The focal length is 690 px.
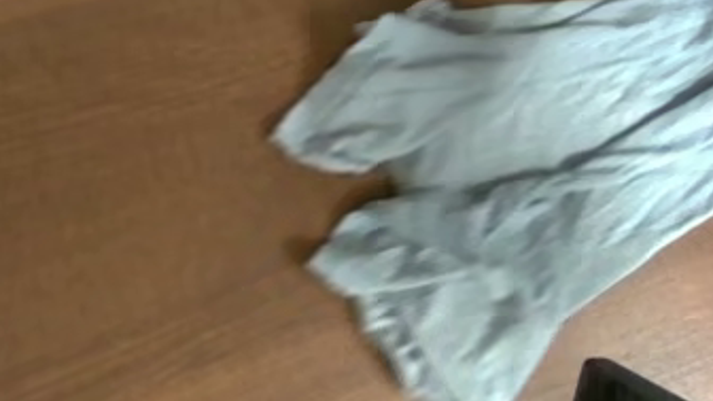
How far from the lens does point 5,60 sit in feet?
1.452

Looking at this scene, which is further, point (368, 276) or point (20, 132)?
point (368, 276)

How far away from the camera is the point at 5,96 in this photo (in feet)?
1.443

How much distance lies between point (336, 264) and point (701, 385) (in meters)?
0.309

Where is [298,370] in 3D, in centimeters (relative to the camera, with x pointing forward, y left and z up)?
(48.4, 4.2, -11.7)

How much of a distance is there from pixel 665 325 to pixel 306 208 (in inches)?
11.91

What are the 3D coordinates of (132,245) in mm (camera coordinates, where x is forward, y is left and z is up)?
(457, 153, -31)

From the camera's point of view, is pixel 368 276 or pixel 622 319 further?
pixel 622 319

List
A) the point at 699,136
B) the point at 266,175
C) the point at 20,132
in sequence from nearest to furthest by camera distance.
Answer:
the point at 20,132, the point at 266,175, the point at 699,136

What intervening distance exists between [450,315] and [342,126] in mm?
160

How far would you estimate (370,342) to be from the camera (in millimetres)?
505

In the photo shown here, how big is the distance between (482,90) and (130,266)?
0.305 metres

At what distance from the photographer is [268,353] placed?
0.479 meters

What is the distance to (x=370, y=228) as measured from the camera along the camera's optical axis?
0.516 metres

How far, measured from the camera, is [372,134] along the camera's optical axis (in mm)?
528

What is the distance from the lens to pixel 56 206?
1.452 ft

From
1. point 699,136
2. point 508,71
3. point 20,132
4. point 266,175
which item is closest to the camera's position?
point 20,132

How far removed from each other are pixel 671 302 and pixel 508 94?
0.684ft

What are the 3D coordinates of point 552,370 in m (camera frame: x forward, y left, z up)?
(0.551, -0.143, -0.125)

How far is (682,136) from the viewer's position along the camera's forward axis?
0.619 m

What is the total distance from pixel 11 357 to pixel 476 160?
0.365 meters

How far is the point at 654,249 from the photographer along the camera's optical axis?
0.594 m
